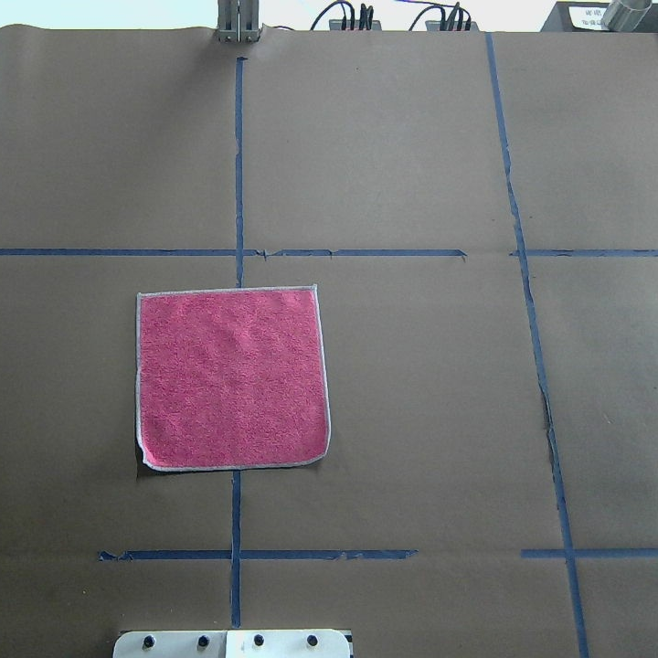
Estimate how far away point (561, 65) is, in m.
1.021
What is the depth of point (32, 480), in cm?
78.7
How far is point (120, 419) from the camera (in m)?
0.814
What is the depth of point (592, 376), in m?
0.834
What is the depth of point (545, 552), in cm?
75.8
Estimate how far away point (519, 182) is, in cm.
93.9
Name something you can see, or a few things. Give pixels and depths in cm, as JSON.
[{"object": "small steel cup", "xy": [620, 15], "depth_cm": 107.7}, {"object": "black rectangular tray", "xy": [565, 16], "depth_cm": 110.1}, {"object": "aluminium frame post", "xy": [238, 21], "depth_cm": 99.2}]
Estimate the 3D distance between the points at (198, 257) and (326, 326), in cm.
20.3
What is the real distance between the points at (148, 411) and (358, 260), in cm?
35.5
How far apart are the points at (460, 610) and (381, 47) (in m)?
0.833
